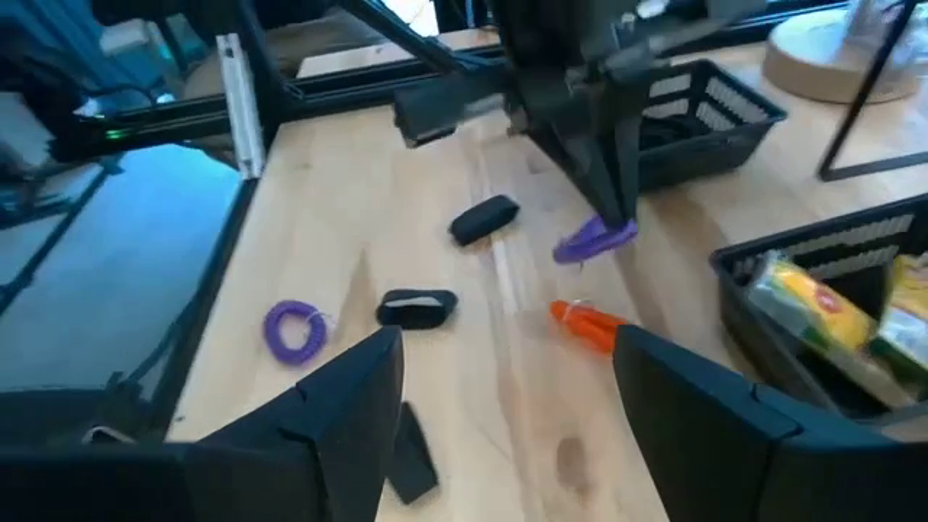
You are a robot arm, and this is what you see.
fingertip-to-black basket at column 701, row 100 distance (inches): 16.7
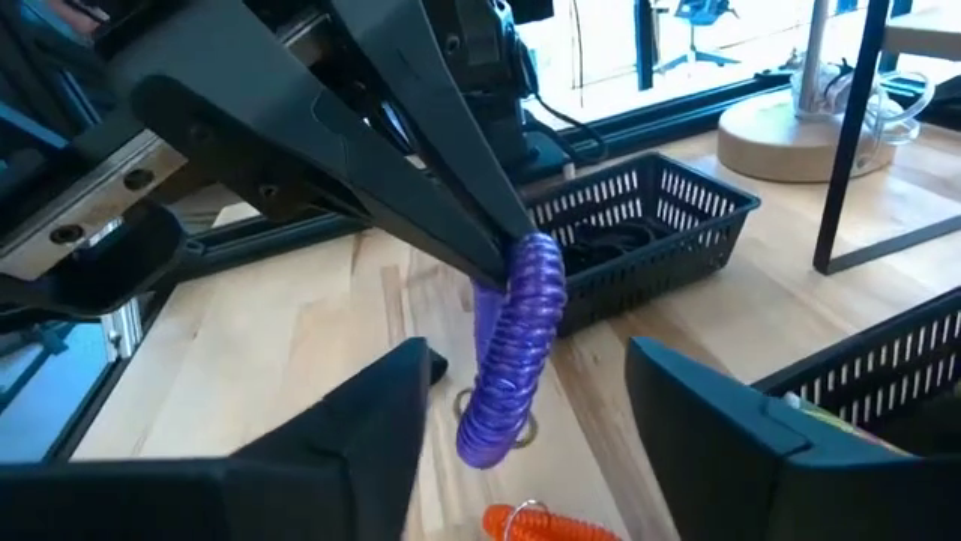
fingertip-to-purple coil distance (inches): 1.0
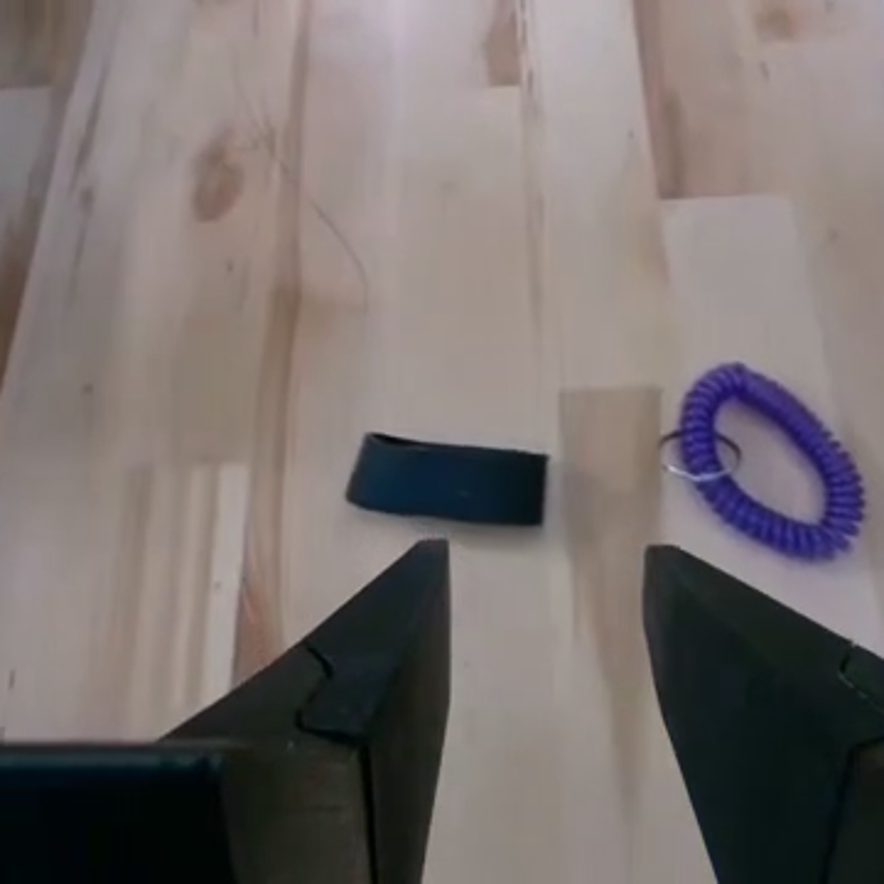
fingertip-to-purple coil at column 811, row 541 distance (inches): 5.2
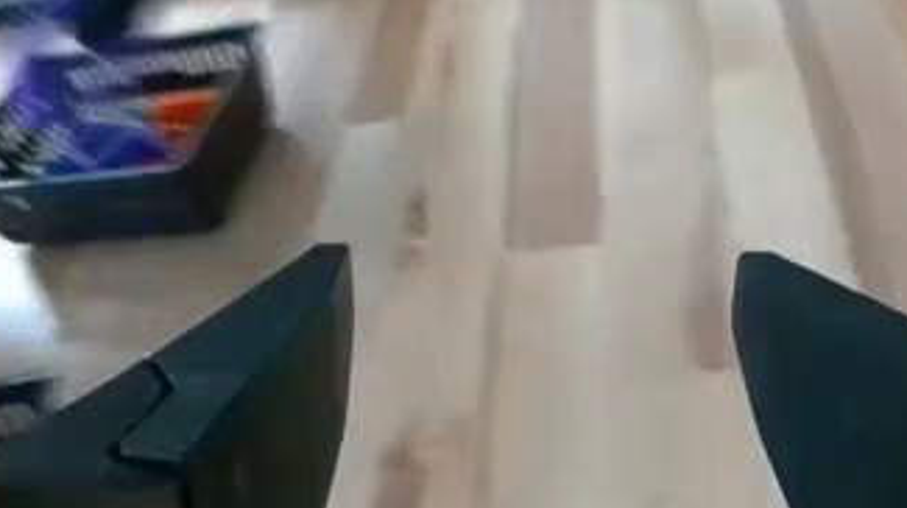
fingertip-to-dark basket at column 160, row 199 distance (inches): 13.4
